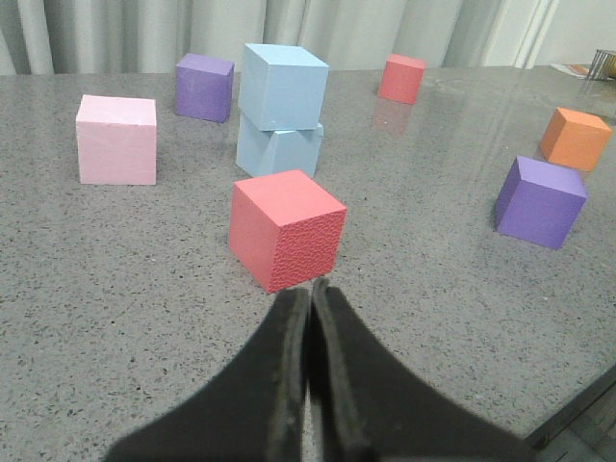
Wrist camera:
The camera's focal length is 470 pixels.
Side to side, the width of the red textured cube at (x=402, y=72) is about 6 cm.
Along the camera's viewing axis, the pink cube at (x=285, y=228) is 31 cm out.
